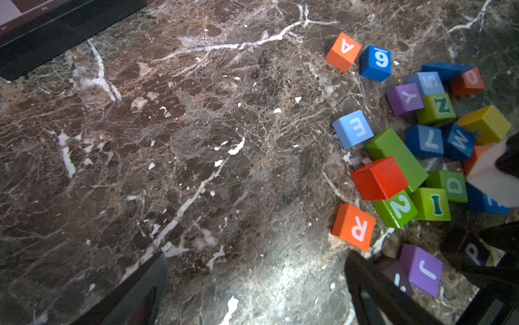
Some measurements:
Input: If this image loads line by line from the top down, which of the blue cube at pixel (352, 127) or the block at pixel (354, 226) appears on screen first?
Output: The blue cube.
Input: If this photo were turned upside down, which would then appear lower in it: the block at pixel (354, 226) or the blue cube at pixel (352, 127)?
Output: The blue cube.
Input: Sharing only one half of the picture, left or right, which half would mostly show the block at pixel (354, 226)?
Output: Right.
